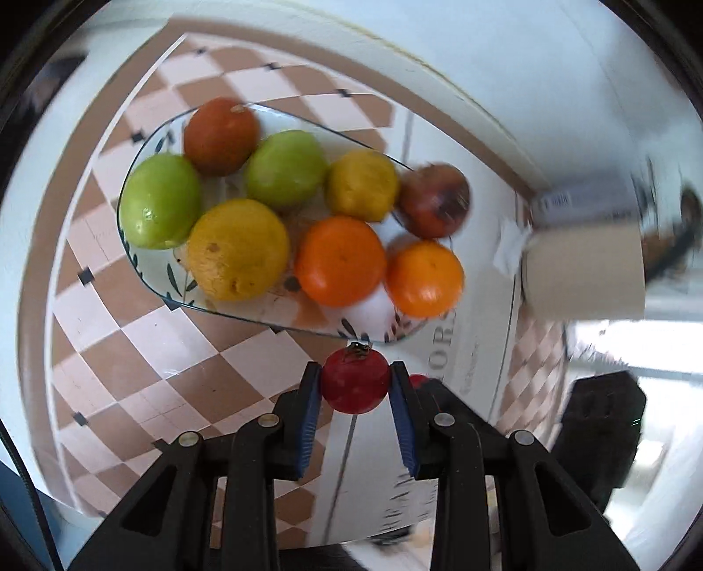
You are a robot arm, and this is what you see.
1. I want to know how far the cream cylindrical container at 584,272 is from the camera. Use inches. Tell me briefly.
The depth is 10.6 inches.
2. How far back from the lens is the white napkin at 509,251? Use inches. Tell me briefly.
12.7 inches or so.
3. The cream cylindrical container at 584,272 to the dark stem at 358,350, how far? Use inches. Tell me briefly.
Around 14.0 inches, point to point.
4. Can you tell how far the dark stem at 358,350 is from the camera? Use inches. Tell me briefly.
It's about 4.6 inches away.
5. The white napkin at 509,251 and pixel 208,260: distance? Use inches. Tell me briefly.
Looks like 13.9 inches.
